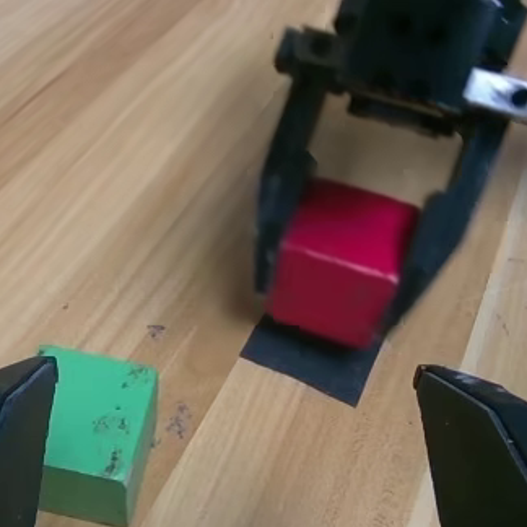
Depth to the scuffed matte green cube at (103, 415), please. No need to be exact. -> The scuffed matte green cube at (103, 415) sits about 0.19 metres away.
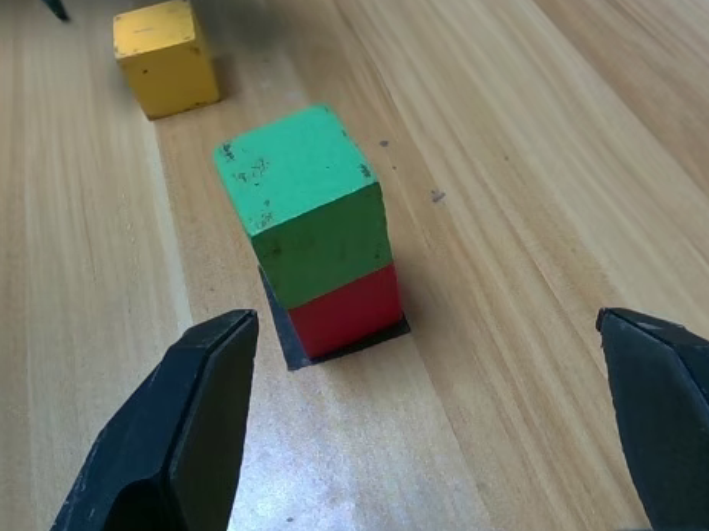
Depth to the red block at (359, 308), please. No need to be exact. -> The red block at (359, 308) sits about 0.21 metres away.
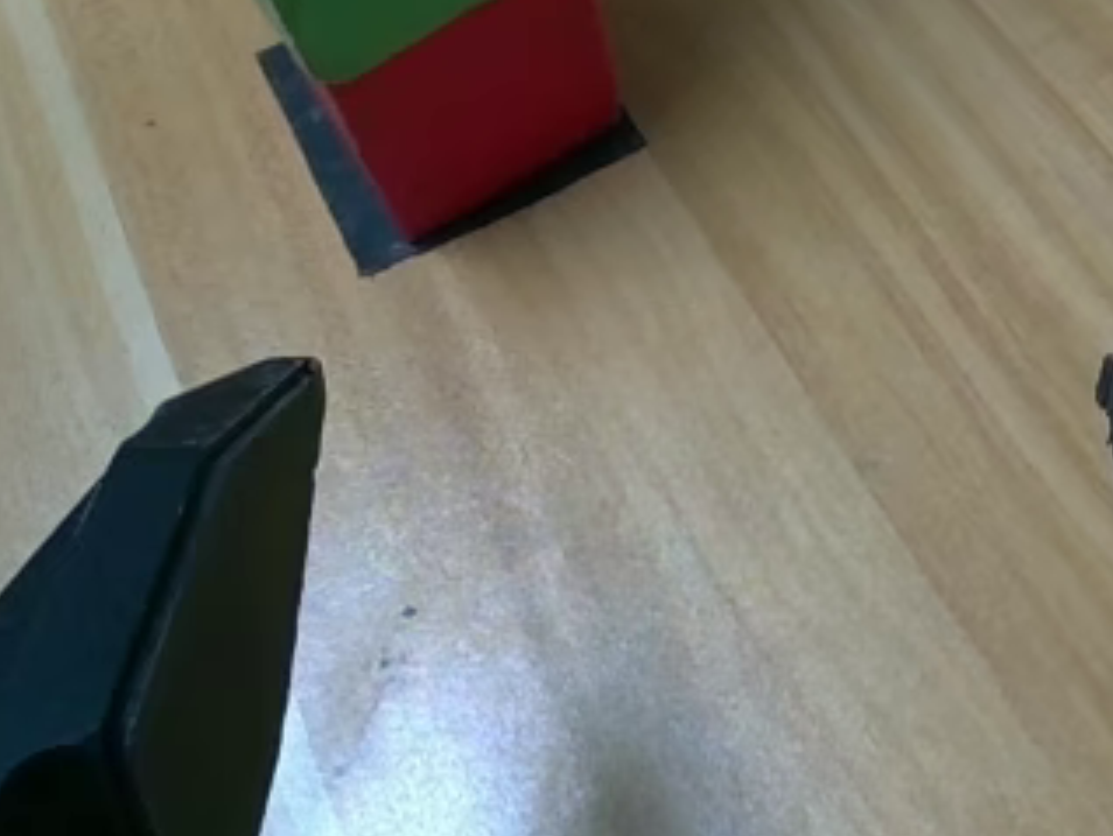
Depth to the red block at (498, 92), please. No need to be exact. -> The red block at (498, 92) sits about 0.20 metres away.
